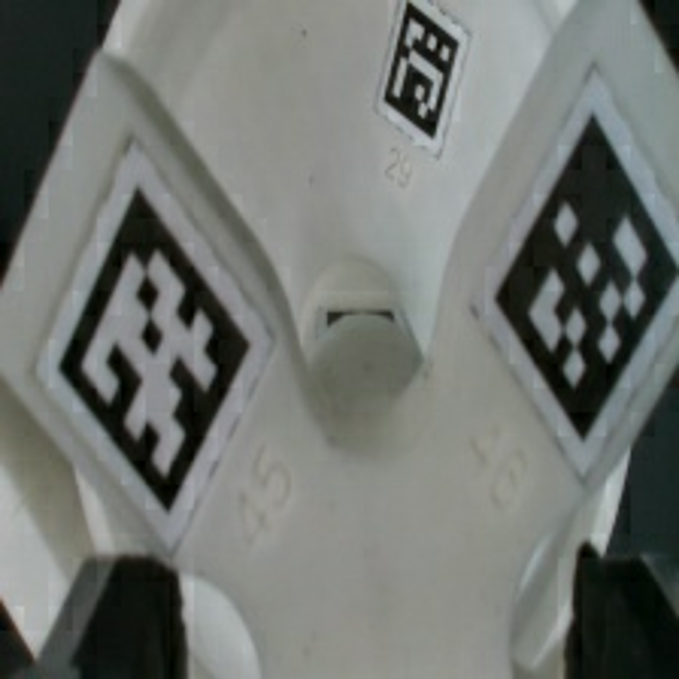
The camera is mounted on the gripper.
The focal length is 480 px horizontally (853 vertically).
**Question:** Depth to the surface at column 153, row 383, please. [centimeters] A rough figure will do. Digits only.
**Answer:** 7

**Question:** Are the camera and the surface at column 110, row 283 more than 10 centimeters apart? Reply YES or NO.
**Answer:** NO

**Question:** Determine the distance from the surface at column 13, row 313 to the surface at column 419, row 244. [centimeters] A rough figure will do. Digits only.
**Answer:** 13

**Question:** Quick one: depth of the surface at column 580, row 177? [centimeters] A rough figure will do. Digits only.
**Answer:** 7

